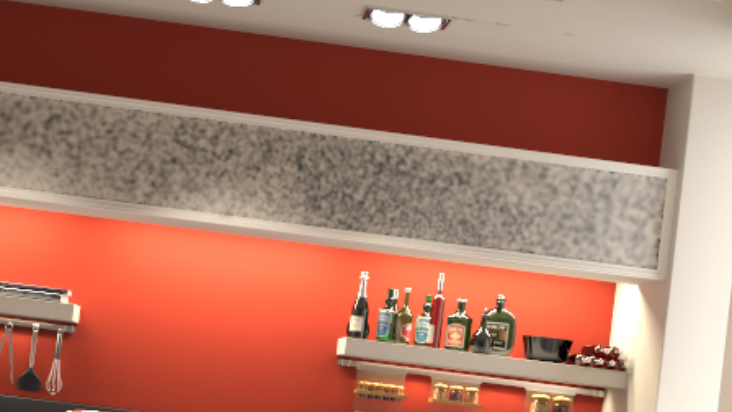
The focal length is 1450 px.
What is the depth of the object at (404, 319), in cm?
708.3
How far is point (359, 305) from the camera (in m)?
6.944
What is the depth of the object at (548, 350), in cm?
714.9
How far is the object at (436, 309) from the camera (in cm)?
705.2
